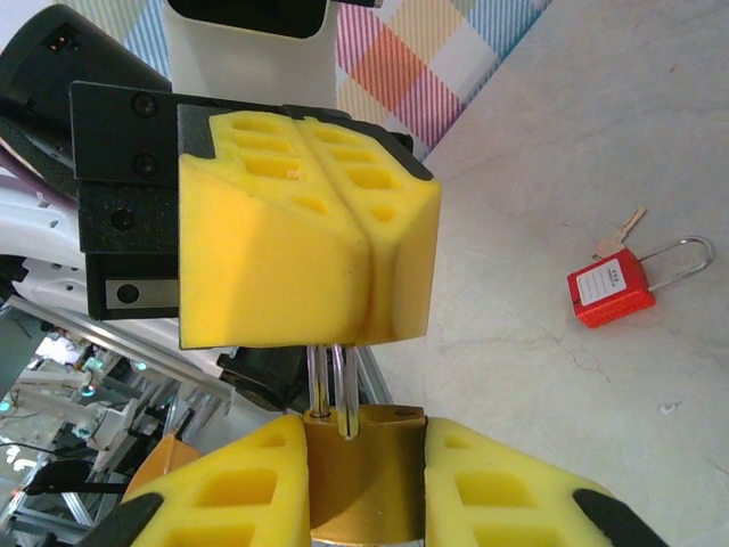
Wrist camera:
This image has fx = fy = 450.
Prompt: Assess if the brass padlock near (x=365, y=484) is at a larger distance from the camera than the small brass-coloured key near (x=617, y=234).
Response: no

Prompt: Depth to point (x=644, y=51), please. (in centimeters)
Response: 42.4 cm

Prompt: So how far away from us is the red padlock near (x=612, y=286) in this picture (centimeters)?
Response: 29.4 cm

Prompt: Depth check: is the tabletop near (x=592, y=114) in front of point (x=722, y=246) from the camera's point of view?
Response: no

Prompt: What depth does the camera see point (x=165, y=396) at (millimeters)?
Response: 1197 mm

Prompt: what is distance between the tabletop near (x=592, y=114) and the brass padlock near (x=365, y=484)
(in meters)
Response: 0.464 m

